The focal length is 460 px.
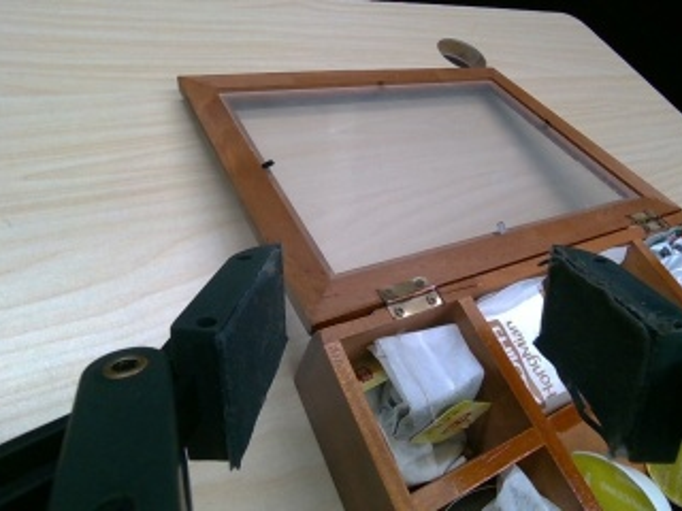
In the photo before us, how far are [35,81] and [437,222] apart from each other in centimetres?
24.4

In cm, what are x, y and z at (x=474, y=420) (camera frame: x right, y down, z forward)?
(5.5, 6.8, 18.7)

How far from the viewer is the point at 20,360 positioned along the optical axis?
187 mm

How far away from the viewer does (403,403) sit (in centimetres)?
16.6

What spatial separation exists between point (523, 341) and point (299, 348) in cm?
10.3

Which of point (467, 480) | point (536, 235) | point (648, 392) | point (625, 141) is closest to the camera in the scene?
point (648, 392)

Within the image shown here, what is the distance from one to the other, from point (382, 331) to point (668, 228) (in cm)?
20.3

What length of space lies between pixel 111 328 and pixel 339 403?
106mm

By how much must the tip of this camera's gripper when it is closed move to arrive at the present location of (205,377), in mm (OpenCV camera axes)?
(-39, 11, -41)

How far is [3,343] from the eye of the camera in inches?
7.44

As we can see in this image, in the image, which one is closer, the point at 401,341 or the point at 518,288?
the point at 401,341

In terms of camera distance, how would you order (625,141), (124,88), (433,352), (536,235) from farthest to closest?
(625,141), (124,88), (536,235), (433,352)

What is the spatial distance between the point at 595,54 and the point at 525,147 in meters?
0.256

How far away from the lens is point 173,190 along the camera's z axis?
25.1 cm

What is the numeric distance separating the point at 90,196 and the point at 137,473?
0.715 ft

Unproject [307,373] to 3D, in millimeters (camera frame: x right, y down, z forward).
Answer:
(-13, 47, 185)

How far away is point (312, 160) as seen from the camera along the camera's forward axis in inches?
11.39

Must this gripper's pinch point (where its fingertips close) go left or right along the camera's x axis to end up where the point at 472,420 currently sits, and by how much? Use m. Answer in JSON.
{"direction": "right", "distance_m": 0.035}

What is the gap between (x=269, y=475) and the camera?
7.21 inches

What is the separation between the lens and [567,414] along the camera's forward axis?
174mm

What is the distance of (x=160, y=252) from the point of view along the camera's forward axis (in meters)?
0.228

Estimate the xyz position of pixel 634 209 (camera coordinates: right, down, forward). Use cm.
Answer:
(17.6, -2.8, 26.4)

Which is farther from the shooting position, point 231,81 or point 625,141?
point 625,141

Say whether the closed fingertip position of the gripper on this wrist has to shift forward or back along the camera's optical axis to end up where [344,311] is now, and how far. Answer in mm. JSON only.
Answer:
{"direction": "forward", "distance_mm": 63}

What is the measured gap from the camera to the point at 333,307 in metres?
0.176

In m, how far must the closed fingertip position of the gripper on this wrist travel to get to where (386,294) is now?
0.073

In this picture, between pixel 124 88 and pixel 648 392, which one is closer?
pixel 648 392
